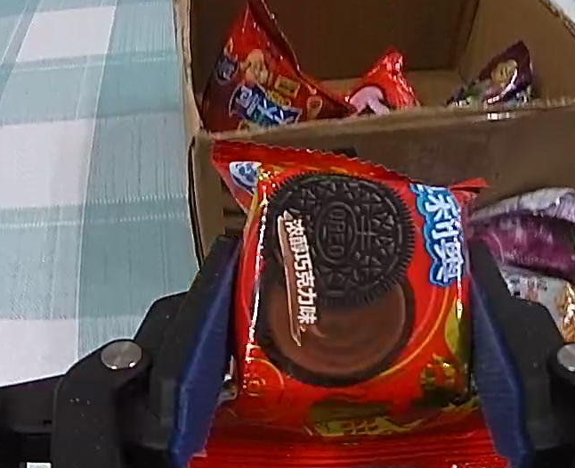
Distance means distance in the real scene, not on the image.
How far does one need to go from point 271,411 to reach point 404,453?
3.3 centimetres

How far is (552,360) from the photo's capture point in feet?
0.267

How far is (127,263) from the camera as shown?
0.908ft

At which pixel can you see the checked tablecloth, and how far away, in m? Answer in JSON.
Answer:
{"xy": [10, 175], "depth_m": 0.309}

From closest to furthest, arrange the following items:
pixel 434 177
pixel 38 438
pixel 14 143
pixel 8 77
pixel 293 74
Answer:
pixel 38 438 < pixel 434 177 < pixel 293 74 < pixel 14 143 < pixel 8 77

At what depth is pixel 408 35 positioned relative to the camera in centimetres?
33.9

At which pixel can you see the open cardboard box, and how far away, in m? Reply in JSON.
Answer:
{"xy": [419, 139], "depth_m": 0.200}

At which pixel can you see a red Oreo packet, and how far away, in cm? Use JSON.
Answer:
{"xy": [357, 308], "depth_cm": 10.6}

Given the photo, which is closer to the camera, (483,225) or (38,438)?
(38,438)

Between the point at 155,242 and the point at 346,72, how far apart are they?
0.172 m

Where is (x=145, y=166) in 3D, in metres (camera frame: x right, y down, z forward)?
(-0.085, -0.038, 0.319)

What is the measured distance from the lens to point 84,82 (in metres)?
0.367

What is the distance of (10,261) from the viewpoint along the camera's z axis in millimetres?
270

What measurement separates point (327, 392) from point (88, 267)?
0.203 metres

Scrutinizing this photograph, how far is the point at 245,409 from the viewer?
0.343ft

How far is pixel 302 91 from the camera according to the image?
28.0 cm

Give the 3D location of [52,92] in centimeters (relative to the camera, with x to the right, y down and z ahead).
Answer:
(-16.9, -9.2, 35.8)

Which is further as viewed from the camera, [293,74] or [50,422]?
[293,74]

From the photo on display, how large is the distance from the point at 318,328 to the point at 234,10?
251mm

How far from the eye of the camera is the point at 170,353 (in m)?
0.090
